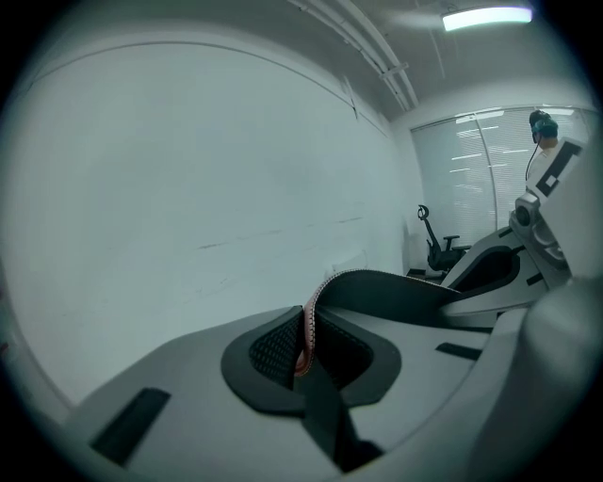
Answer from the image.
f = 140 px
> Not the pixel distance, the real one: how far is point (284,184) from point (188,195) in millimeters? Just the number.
374
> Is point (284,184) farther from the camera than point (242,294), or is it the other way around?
point (284,184)
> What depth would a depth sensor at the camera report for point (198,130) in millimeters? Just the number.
369
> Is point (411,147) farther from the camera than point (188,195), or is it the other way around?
point (411,147)
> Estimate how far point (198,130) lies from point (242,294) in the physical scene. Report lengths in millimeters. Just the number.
629
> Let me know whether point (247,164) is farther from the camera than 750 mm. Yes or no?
No.
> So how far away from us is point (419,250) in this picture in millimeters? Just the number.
1821
